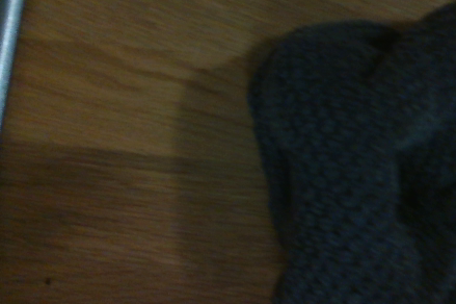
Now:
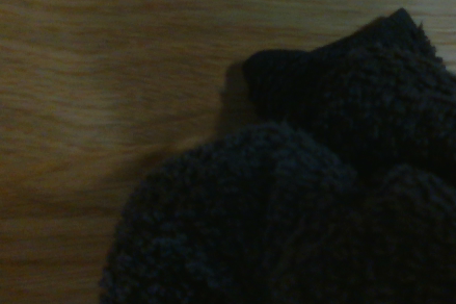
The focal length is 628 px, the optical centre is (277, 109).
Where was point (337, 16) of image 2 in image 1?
out of view
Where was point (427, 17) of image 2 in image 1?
out of view
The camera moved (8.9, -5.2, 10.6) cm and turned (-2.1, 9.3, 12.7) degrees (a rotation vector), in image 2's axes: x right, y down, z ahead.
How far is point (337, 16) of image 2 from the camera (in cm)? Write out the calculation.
In image 1: out of view, so can't triangulate
Depth ≈ 19.6 cm
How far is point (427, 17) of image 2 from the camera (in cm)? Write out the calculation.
In image 1: out of view, so can't triangulate
Depth ≈ 19.7 cm
